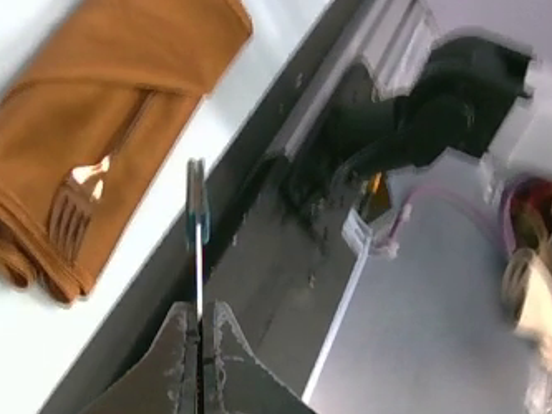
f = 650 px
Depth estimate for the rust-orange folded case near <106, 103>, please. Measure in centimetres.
34.7
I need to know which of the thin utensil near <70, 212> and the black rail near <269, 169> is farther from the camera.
black rail
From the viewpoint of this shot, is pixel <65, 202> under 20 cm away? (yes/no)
no
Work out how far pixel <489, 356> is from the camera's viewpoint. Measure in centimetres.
75.1
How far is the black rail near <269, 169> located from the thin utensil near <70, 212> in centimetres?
19.3
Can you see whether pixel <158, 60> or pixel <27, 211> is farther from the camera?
pixel <158, 60>
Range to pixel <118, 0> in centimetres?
36.4
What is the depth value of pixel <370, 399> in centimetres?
52.8
